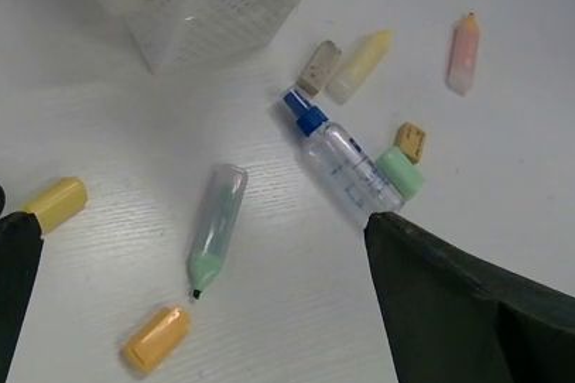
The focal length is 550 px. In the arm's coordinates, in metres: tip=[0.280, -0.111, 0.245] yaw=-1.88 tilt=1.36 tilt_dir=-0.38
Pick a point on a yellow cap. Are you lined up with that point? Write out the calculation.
Yellow cap: pixel (149, 348)
Where the gripper would land if lowered straight down: (104, 346)
Offset right in the image: about 0.026 m
Offset up in the image: about -0.002 m
Image right, in the arm's axes = (cos(yaw), sin(yaw)) = (cos(-1.88), sin(-1.88)) = (-0.304, -0.953)
Image up, in the arm's axes = (-sin(yaw), cos(yaw)) = (0.953, -0.304)
Move = offset right * image right + offset up * image up = 0.026 * (-0.304, -0.953) + (-0.002) * (0.953, -0.304) = (-0.010, -0.024) m
Goal = tip + move = (0.280, -0.111) + (-0.010, -0.024) = (0.270, -0.135) m
Length of the move = sqrt((-0.010)^2 + (-0.024)^2) = 0.026 m
Lined up (within 0.02 m)? 0.026 >= 0.02, so no
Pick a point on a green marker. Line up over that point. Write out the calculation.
Green marker: pixel (223, 199)
Where the gripper would land if lowered straight down: (104, 346)
Offset right in the image: about 0.076 m
Offset up in the image: about 0.104 m
Image right, in the arm's axes = (cos(yaw), sin(yaw)) = (cos(-1.88), sin(-1.88)) = (-0.304, -0.953)
Image up, in the arm's axes = (-sin(yaw), cos(yaw)) = (0.953, -0.304)
Move = offset right * image right + offset up * image up = 0.076 * (-0.304, -0.953) + 0.104 * (0.953, -0.304) = (0.076, -0.104) m
Goal = tip + move = (0.280, -0.111) + (0.076, -0.104) = (0.356, -0.215) m
Length of the move = sqrt(0.076^2 + (-0.104)^2) = 0.129 m
Lined up to begin with (within 0.02 m)? 0.129 >= 0.02, so no
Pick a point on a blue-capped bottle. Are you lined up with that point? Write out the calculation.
Blue-capped bottle: pixel (334, 153)
Where the gripper would land if lowered straight down: (104, 346)
Offset right in the image: about 0.164 m
Offset up in the image: about 0.149 m
Image right, in the arm's axes = (cos(yaw), sin(yaw)) = (cos(-1.88), sin(-1.88)) = (-0.304, -0.953)
Image up, in the arm's axes = (-sin(yaw), cos(yaw)) = (0.953, -0.304)
Move = offset right * image right + offset up * image up = 0.164 * (-0.304, -0.953) + 0.149 * (0.953, -0.304) = (0.092, -0.202) m
Goal = tip + move = (0.280, -0.111) + (0.092, -0.202) = (0.372, -0.313) m
Length of the move = sqrt(0.092^2 + (-0.202)^2) = 0.222 m
Lined up (within 0.02 m)? 0.222 >= 0.02, so no
